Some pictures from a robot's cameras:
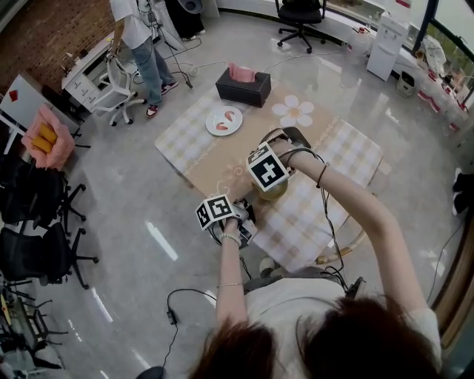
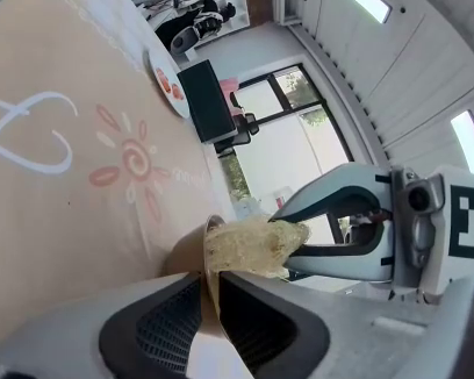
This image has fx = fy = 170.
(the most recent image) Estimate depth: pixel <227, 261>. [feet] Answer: About 0.4 ft
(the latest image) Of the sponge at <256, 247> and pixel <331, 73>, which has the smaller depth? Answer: The sponge at <256, 247>
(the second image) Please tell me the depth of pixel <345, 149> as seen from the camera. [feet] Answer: About 9.1 ft
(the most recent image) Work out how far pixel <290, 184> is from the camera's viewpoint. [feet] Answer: About 9.3 ft
